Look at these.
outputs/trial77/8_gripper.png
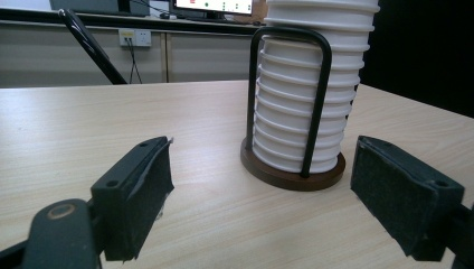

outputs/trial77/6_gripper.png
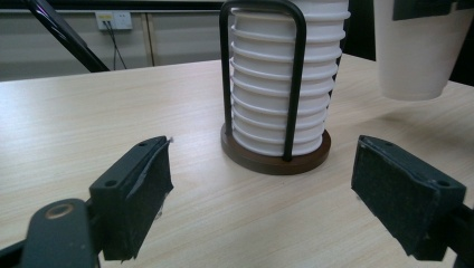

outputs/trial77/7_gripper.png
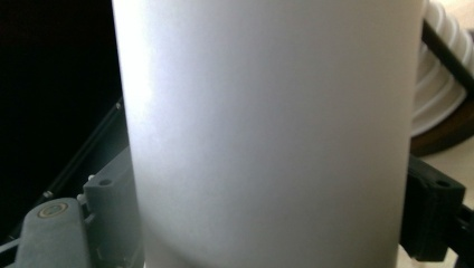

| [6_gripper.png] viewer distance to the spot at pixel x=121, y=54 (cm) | 142.2 |
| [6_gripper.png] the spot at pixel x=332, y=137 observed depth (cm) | 25.7 |
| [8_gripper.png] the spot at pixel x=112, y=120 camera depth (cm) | 31.4 |
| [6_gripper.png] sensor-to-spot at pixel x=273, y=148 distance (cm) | 20.1 |
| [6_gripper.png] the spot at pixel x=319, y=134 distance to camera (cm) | 20.8 |
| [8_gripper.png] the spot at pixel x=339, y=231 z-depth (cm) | 17.5 |
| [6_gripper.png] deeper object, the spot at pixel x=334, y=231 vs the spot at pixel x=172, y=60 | spot at pixel x=172, y=60 |
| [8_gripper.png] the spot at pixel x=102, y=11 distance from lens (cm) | 145.1 |
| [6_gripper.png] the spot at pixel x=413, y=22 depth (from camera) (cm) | 21.7 |
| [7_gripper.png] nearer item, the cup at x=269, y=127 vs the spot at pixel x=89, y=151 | cup at x=269, y=127 |
